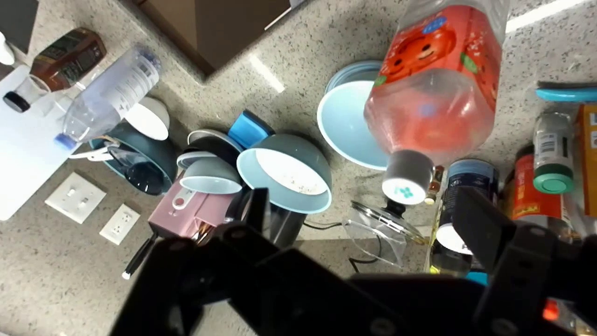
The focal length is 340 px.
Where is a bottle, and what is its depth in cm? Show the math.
Position in the image: (431, 88)
Edge pixels: (370, 90), (495, 106)
Span in pixels = √((495 - 370)² + (106 - 90)²) = 126 px
True span ≈ 9.1 cm
Distance = focal length · true span / span in pixels = 340 · 9.1 / 126 = 24.6 cm
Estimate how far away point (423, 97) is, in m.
0.238
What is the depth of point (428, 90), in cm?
23.6
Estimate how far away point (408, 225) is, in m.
0.714
